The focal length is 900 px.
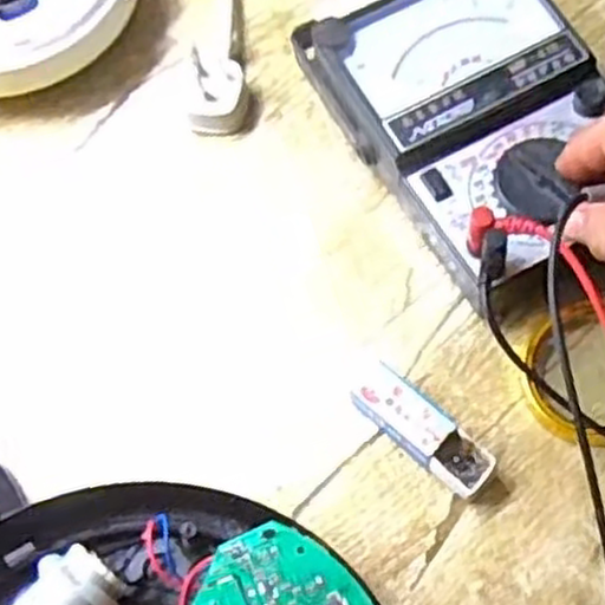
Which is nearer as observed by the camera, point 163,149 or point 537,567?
point 537,567

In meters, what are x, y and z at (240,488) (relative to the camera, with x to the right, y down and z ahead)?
(-0.028, 0.087, 0.417)

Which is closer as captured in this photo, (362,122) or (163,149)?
(362,122)

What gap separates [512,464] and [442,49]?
209 millimetres

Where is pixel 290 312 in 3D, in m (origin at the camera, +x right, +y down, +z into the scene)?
(-0.005, 0.006, 0.465)

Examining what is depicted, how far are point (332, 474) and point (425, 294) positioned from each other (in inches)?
3.99

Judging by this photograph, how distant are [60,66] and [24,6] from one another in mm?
48

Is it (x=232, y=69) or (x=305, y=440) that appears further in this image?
(x=232, y=69)

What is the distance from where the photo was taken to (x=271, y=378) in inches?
17.66

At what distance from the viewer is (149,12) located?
553 millimetres

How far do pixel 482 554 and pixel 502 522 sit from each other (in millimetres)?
17

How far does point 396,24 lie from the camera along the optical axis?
47.1 centimetres

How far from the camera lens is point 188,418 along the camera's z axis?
17.72 inches

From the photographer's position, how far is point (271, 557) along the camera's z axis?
358 mm

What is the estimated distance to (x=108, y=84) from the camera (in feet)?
1.764

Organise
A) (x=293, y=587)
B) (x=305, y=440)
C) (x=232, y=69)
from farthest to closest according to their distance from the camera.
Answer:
1. (x=232, y=69)
2. (x=305, y=440)
3. (x=293, y=587)

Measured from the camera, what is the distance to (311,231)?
48.5 centimetres

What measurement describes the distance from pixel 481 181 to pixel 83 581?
247 millimetres

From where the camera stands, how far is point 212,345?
1.527 ft

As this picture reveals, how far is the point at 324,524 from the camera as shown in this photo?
400 mm

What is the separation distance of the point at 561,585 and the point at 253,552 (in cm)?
13.5

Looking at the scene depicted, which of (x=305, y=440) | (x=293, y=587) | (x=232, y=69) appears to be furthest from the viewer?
(x=232, y=69)

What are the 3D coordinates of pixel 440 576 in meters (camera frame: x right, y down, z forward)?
(0.060, 0.121, 0.382)
